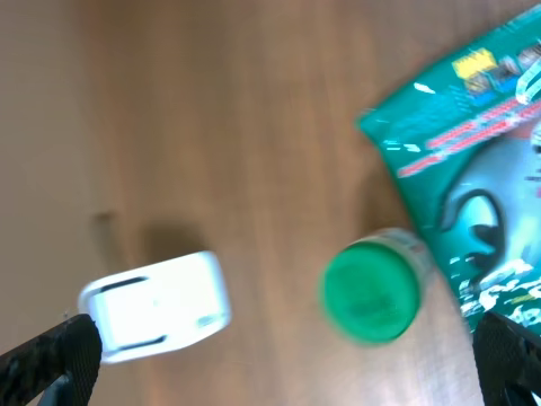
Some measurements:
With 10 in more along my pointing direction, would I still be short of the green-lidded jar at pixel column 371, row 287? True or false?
False.
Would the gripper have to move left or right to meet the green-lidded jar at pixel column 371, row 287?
right
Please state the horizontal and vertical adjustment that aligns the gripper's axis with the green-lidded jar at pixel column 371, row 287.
Right: 2.0 in, then down: 3.0 in.
